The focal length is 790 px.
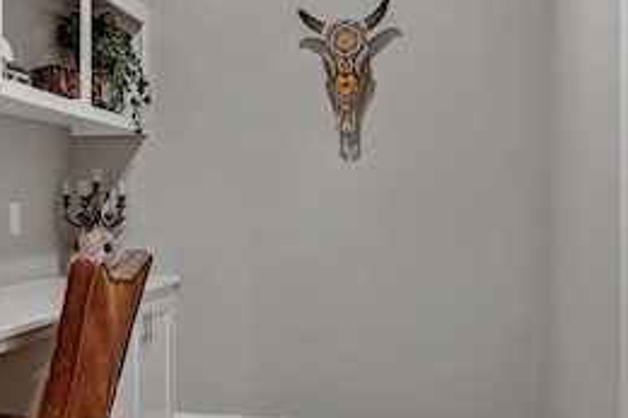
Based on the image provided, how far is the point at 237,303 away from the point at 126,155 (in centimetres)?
85

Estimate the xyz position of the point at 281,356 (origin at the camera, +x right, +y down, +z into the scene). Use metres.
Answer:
(-0.15, 0.65, 3.48)

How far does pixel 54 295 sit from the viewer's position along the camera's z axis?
2.71 metres

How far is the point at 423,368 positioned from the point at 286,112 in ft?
4.10

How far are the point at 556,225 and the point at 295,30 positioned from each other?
53.4 inches

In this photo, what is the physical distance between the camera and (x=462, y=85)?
340 centimetres

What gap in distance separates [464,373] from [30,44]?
86.2 inches

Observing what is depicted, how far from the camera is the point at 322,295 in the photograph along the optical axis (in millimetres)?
3466

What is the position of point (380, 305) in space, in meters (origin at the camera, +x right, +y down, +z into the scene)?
(0.27, 0.42, 3.44)

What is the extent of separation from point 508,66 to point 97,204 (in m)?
1.85

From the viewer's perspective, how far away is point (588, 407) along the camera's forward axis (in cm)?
254

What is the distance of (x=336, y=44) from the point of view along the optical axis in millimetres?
3383

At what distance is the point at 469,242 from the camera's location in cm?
340

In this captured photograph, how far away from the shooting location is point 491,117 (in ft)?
11.1

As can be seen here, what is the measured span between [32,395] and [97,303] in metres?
1.13

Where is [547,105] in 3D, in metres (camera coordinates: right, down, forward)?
(0.94, -0.42, 3.36)

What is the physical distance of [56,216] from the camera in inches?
131

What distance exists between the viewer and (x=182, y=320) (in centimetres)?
353
